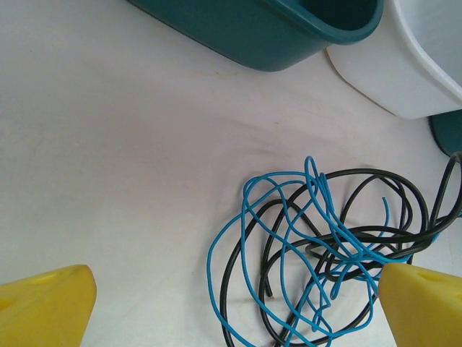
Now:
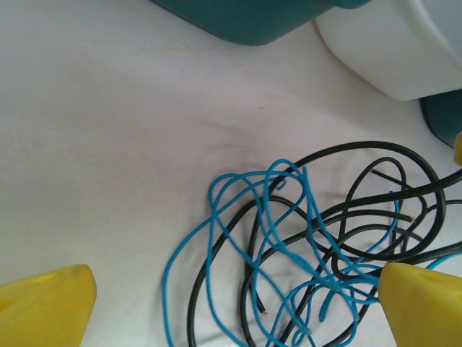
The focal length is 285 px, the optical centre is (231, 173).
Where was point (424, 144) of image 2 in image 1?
[435, 159]
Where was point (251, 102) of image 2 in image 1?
[270, 117]
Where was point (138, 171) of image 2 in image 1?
[181, 169]
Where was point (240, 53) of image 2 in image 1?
[261, 78]
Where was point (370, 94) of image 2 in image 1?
[378, 112]
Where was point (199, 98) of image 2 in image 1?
[228, 114]
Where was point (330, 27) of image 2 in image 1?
[338, 55]
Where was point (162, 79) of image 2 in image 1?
[199, 98]
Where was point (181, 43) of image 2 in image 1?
[214, 70]
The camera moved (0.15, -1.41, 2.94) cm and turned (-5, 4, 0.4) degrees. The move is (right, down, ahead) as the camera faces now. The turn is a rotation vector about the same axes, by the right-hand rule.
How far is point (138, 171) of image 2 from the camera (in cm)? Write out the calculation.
Same point in image 1: (181, 169)
Lens distortion: small
Without the rotation = (181, 169) rotated by (5, -4, -0.4) degrees = (160, 144)
Parallax in y = 144 - 171 = -27 px
Pixels from centre = 144 - 173 = -29 px
Depth = (focal length × move down - pixels from centre × move ahead) / parallax = (285 × (-1.41) - (-29) × 2.94) / (-27) = (-401.85 - (-85.26)) / (-27) = -316.59 / (-27) = 11.7 cm
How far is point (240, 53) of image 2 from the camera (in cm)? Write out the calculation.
Same point in image 1: (261, 78)
Lens distortion: small
Without the rotation = (261, 78) rotated by (5, -4, -0.4) degrees = (241, 50)
Parallax in y = 50 - 53 = -3 px, too small to triangulate
Depth ≈ 15.9 cm
